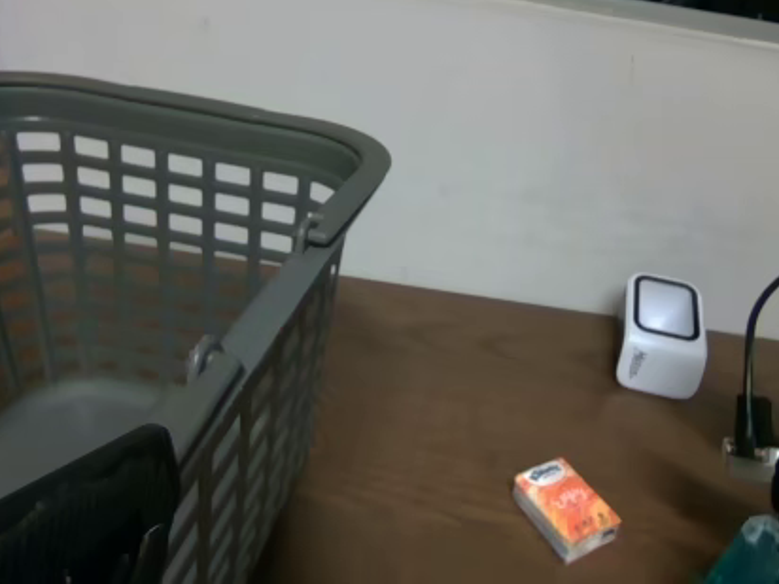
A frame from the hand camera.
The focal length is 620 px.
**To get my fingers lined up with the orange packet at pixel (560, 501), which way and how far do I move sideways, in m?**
0.076 metres right

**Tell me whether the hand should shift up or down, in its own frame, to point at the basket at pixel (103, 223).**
down

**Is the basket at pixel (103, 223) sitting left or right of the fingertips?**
left

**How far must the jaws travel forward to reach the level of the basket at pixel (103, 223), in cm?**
34.0 centimetres

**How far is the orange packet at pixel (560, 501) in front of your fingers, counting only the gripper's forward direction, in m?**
0.278 metres

